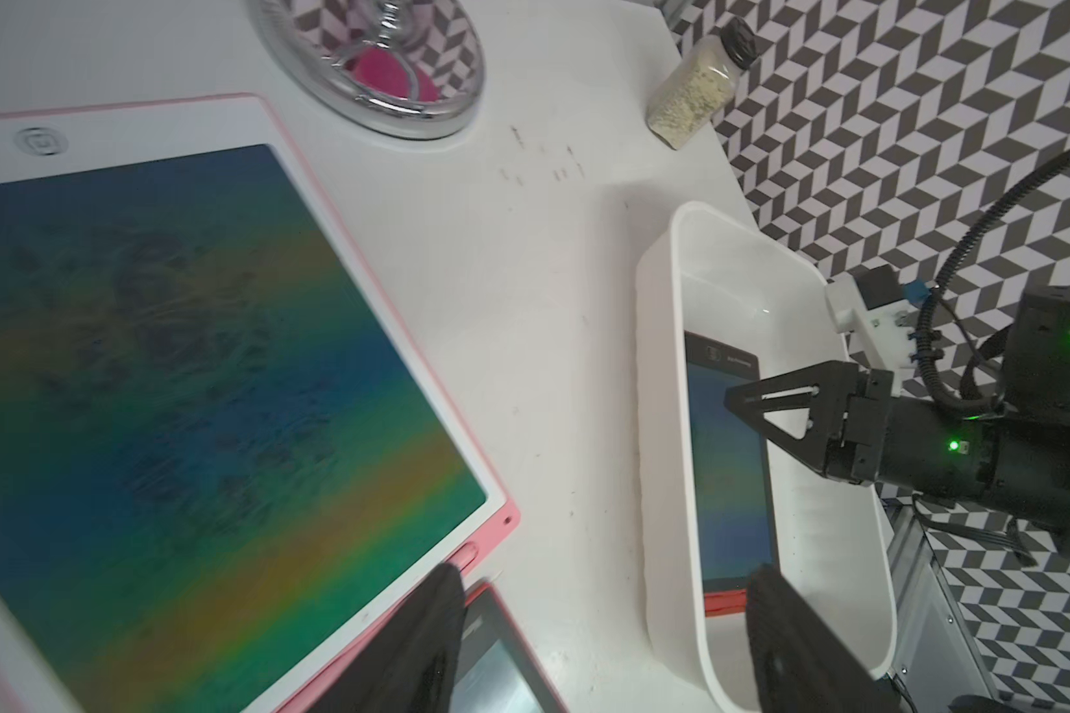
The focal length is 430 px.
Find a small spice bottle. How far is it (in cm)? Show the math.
Pixel: (701, 84)
Edges: (682, 61), (725, 103)
Size in the image = sqrt((725 - 682)^2 + (103 - 61)^2) = 60 px
Physical size ≈ 6.0 cm
Distance from the camera = focal length * physical size / size in the image = 430 * 6.0 / 60 = 43.0 cm
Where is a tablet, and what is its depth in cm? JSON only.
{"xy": [208, 471], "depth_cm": 19.8}
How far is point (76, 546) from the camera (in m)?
0.170
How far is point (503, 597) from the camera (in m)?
0.260
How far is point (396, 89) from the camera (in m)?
0.296
